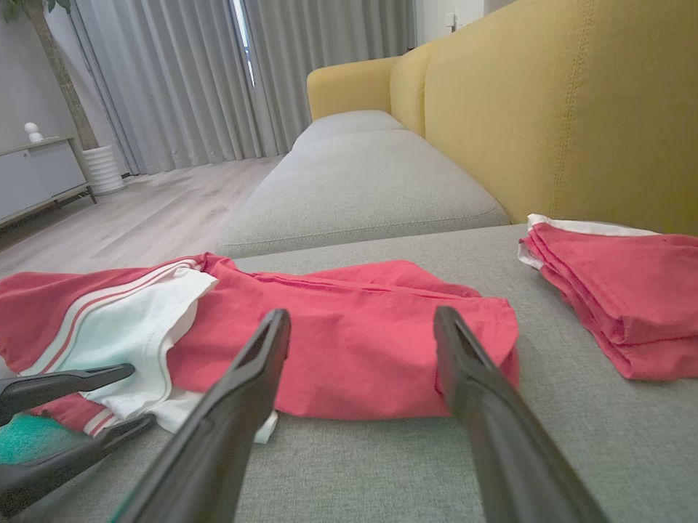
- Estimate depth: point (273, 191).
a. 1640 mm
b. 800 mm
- b
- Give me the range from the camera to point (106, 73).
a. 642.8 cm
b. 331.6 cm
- b
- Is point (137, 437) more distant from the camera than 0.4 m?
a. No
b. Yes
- a
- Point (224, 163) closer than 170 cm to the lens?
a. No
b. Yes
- a
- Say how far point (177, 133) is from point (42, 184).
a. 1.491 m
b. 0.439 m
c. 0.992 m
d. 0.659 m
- a
